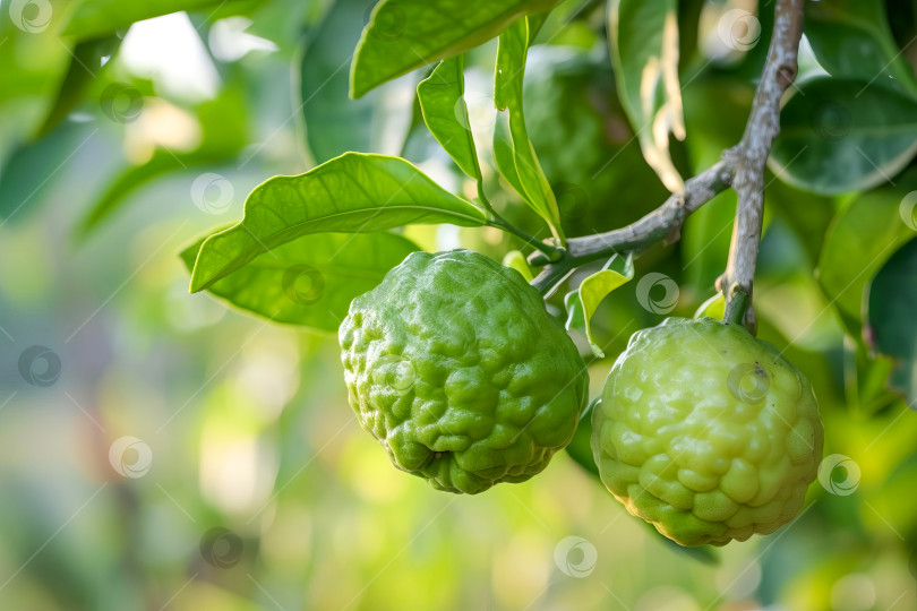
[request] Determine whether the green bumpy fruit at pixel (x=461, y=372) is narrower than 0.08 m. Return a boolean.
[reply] true
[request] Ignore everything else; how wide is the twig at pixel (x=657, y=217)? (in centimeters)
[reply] 0.7
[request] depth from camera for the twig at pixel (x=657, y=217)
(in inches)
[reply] 11.8
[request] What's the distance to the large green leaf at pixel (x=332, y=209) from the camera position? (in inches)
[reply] 11.0
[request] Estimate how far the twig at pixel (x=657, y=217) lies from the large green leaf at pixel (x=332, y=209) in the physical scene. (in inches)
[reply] 3.0
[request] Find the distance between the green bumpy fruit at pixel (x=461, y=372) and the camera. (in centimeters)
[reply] 26.6
